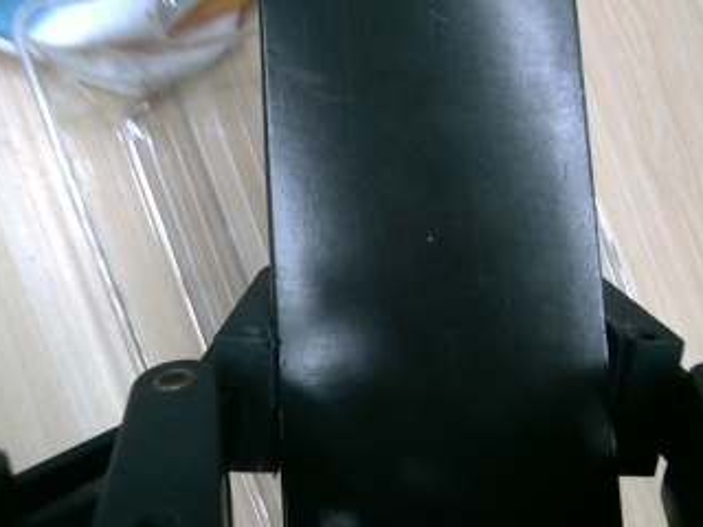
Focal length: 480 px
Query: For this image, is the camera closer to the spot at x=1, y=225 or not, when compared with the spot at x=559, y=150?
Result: no
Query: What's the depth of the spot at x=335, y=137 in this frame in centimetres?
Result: around 7.4 centimeters
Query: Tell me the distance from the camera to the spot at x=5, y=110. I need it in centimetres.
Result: around 21.2 centimeters
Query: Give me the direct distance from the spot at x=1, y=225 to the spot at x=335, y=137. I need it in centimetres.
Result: around 19.7 centimeters
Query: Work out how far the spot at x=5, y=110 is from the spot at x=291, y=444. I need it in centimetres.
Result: around 21.8 centimeters
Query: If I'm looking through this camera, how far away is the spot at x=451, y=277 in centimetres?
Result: around 7.2 centimeters
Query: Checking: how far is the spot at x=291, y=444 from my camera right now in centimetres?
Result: around 7.1 centimeters
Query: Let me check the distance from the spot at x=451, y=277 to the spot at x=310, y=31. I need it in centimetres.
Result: around 4.4 centimeters
